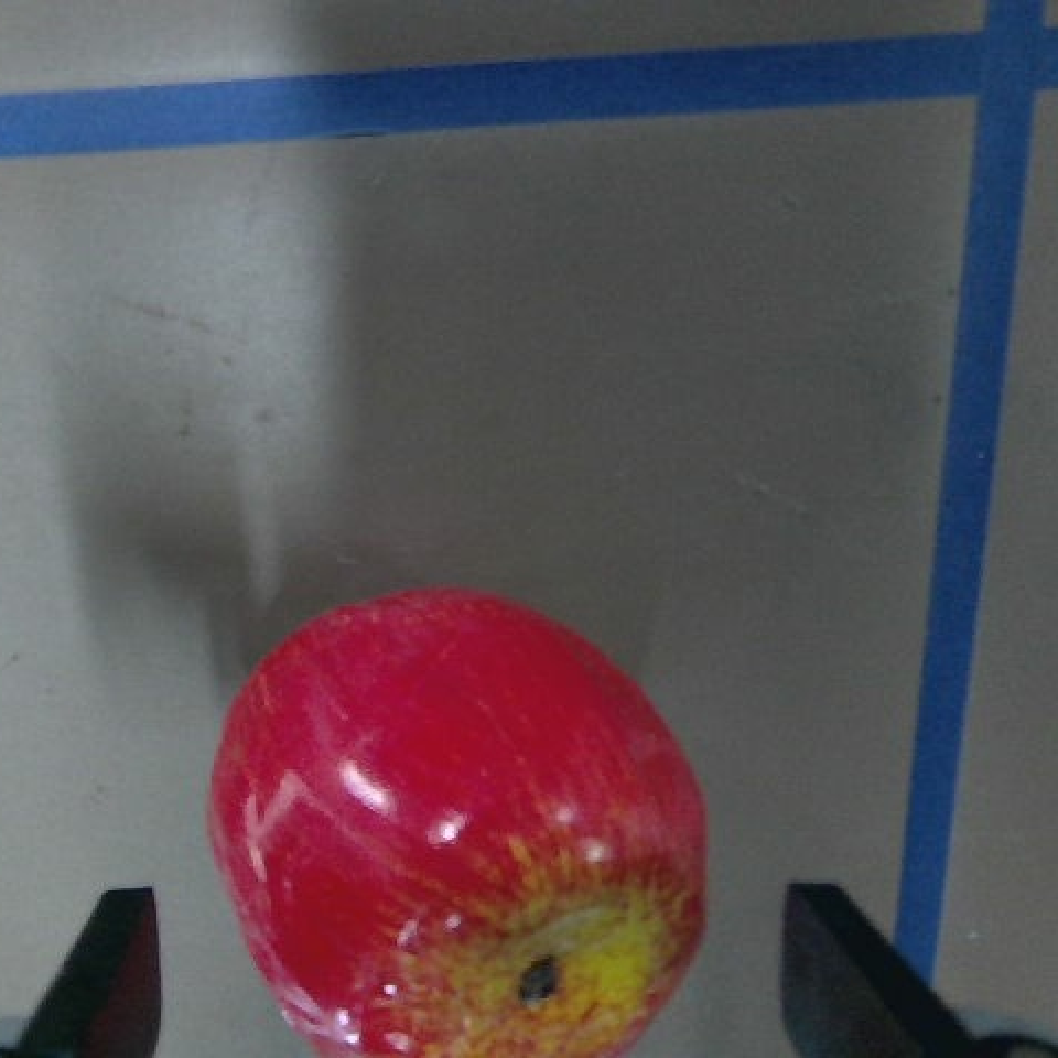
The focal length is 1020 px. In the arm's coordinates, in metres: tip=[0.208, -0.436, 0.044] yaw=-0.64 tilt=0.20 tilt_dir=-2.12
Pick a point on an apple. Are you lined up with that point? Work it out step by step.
Apple: pixel (457, 810)
Spot straight below the gripper: (474, 899)
Offset right in the picture ≈ -0.004 m
Offset up in the picture ≈ 0.025 m
Picture right, in the arm's axes = (cos(yaw), sin(yaw)) = (cos(-0.64), sin(-0.64)) = (0.802, -0.597)
Picture up, in the arm's axes = (-sin(yaw), cos(yaw)) = (0.597, 0.802)
Move = offset right × picture right + offset up × picture up = -0.004 × (0.802, -0.597) + 0.025 × (0.597, 0.802) = (0.012, 0.022) m
New position = tip + move = (0.208, -0.436) + (0.012, 0.022) = (0.220, -0.414) m
Length of the move = √(0.012² + 0.022²) = 0.025 m
Lined up (within 0.02 m)? 0.025 ≥ 0.02, so no
